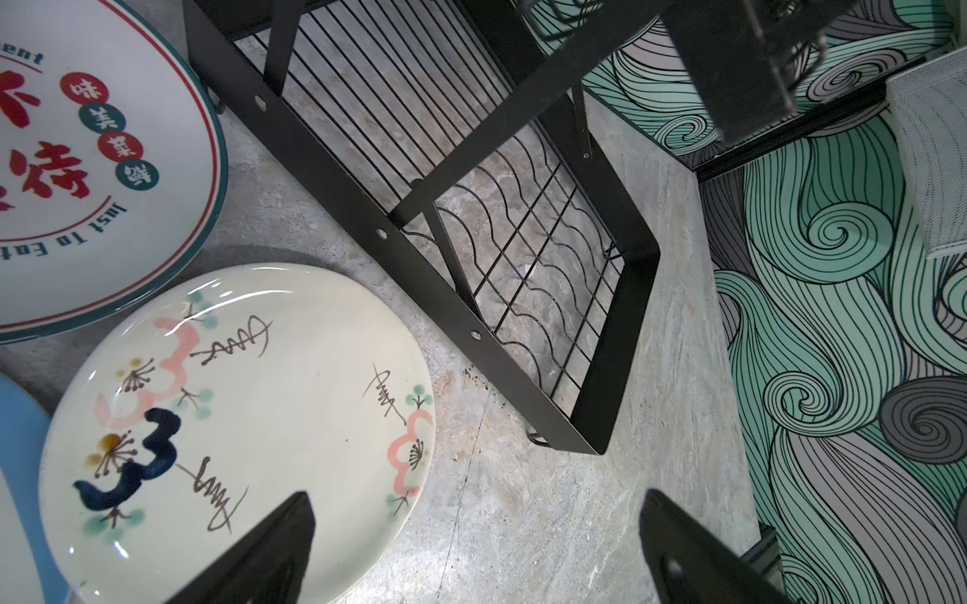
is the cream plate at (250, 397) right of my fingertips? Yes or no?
no
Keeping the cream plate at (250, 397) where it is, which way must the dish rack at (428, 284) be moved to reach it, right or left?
left
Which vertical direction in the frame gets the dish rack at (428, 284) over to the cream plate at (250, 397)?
down
